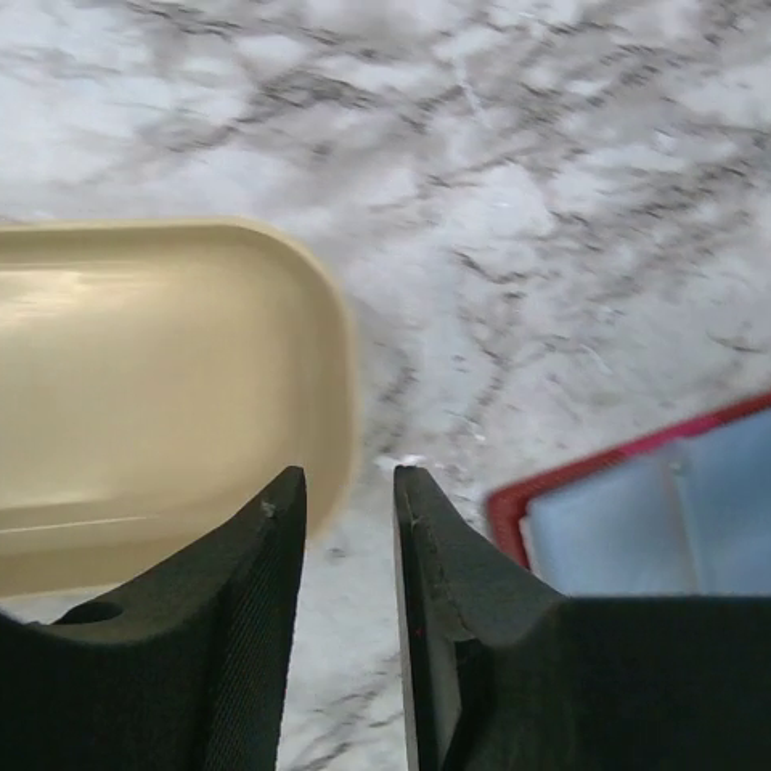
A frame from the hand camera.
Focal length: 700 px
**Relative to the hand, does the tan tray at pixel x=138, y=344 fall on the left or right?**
left

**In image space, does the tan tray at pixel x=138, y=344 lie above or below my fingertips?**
above

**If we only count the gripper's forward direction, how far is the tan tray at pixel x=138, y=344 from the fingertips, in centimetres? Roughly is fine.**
8 centimetres

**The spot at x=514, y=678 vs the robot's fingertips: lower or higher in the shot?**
lower

